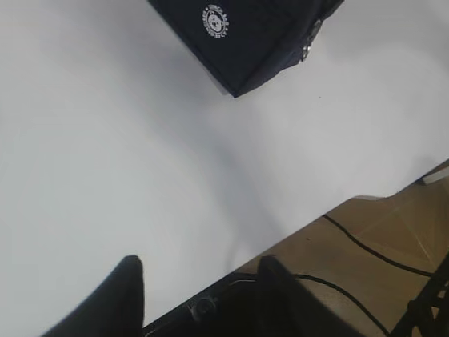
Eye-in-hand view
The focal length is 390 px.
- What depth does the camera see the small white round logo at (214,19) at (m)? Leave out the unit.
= 0.426
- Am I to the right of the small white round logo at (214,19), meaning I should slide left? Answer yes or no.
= no
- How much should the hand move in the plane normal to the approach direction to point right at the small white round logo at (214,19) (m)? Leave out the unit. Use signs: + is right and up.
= (0.020, 0.080)
